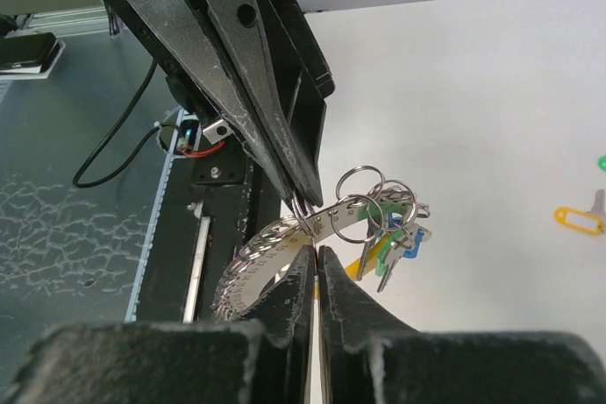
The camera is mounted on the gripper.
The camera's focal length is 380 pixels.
How far to the left or right of where the gripper is pointing is the orange-tagged key located at x=576, y=219 (centimetres)? Leave out the unit. Count right as positive.
+28.3
Let me know the depth of the orange-tagged key located at x=576, y=219. Answer in centimetres. Leave out the unit.
40.9
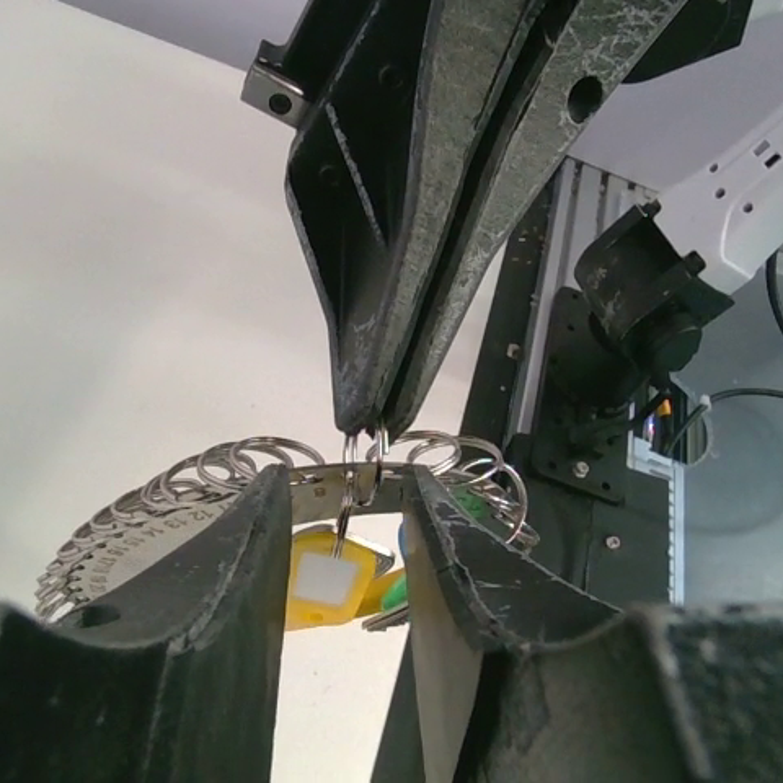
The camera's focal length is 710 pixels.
How far to the left or right of where the gripper is pointing is the yellow tag located at x=331, y=579 (centimetres)? Leave out the unit. Use signs: + is right.
-0.3
Let me know the depth of the yellow tag located at x=331, y=579. Answer in centimetres. Leave out the unit.
16.1
